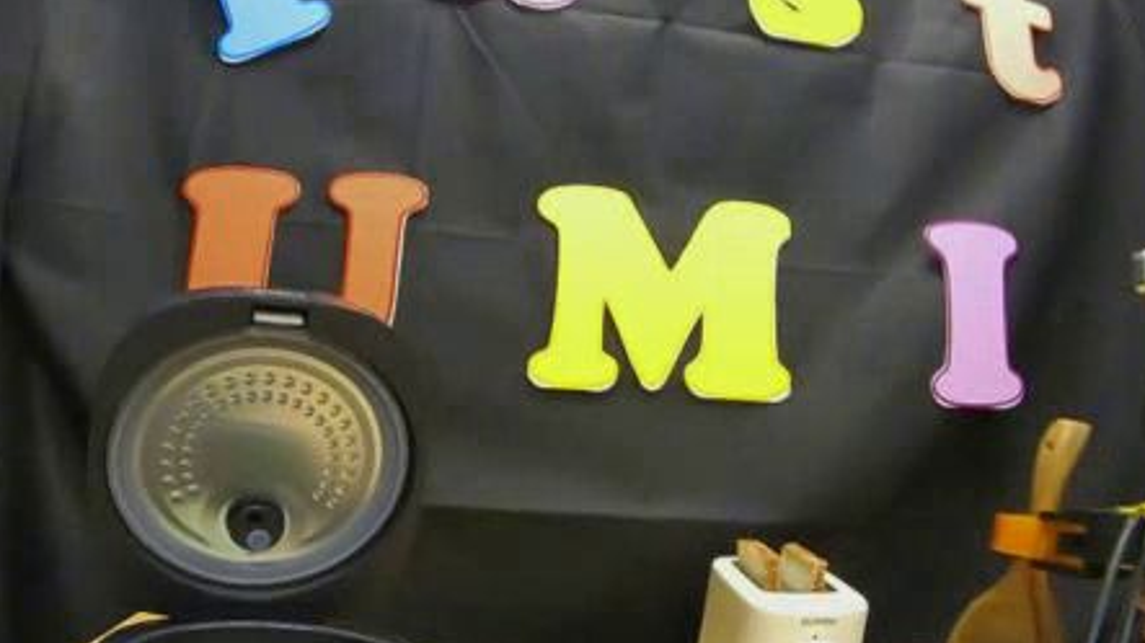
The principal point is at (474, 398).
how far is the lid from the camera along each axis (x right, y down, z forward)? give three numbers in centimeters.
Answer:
(-15.0, 4.5, 54.0)
